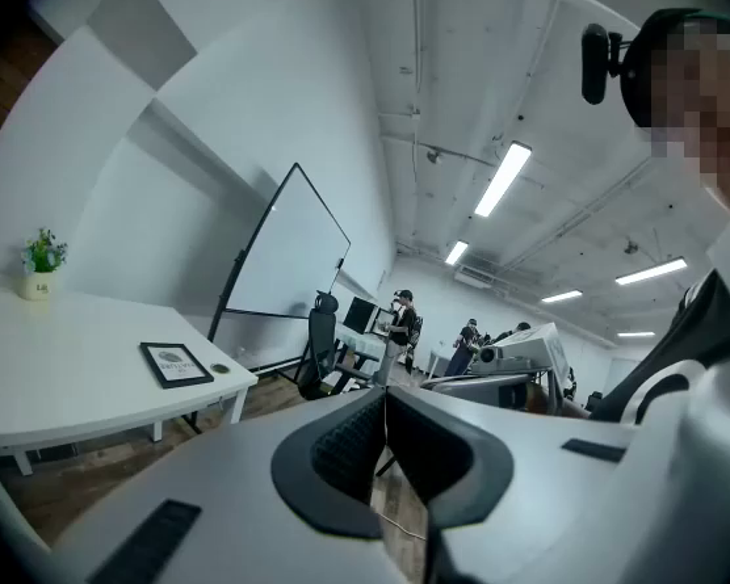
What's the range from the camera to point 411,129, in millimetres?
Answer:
Somewhere near 1822 millimetres.
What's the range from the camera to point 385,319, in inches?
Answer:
Somewhere near 138 inches.
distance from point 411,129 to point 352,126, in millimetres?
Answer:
~763 millimetres
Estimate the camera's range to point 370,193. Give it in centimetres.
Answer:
Approximately 256 centimetres.
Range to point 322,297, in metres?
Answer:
1.55 metres, roughly.
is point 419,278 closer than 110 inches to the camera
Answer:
No
